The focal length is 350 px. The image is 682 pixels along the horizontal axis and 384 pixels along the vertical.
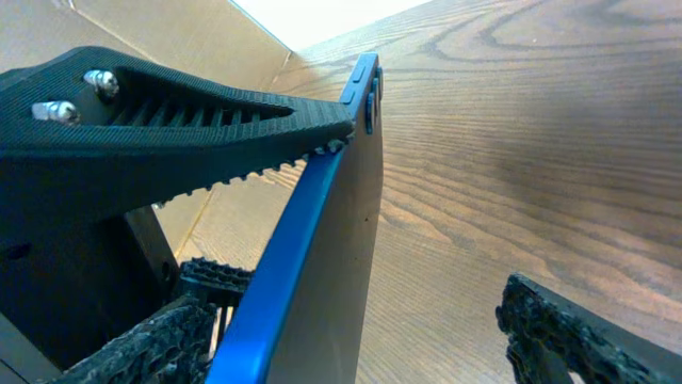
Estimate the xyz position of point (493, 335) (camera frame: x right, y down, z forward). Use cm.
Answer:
(3.9, 3.7, 8.7)

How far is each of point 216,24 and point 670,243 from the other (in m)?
0.87

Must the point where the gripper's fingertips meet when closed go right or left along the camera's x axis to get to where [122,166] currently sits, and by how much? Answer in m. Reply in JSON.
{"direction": "left", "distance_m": 0.038}

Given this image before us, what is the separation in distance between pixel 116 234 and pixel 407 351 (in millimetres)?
259

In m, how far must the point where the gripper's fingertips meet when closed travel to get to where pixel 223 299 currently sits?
0.07

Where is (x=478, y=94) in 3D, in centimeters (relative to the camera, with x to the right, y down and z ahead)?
(15.2, -10.4, 37.2)

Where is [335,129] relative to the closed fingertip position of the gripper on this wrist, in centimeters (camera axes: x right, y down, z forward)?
(0.0, -4.9, -1.3)

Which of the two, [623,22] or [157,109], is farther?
[623,22]

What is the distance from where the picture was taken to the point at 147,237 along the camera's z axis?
129 millimetres

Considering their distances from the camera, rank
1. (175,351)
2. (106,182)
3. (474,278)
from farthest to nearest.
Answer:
(474,278) > (175,351) > (106,182)

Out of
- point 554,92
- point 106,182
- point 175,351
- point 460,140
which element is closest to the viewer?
point 106,182

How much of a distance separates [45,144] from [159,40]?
2.704 feet

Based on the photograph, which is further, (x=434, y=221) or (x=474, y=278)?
(x=434, y=221)

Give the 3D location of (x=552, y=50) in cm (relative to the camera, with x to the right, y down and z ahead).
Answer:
(20.6, -13.4, 32.9)

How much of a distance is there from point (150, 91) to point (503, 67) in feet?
1.21

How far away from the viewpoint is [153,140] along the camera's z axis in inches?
2.49

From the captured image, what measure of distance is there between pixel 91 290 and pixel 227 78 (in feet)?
2.69

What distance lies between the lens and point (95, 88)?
3.21 inches

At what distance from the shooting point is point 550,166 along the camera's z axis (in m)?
0.28

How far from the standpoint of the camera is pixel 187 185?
6.8 centimetres

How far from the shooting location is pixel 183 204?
0.82 m

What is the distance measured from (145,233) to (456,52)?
0.42m

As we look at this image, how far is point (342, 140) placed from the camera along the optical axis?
8.4 centimetres

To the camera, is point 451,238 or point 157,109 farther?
point 451,238

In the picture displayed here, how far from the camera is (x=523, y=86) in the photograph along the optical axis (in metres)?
0.33

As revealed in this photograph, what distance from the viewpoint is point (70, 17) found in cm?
65.1

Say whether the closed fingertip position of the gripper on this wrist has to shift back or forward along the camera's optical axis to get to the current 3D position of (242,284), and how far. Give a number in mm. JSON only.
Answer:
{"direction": "forward", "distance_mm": 50}
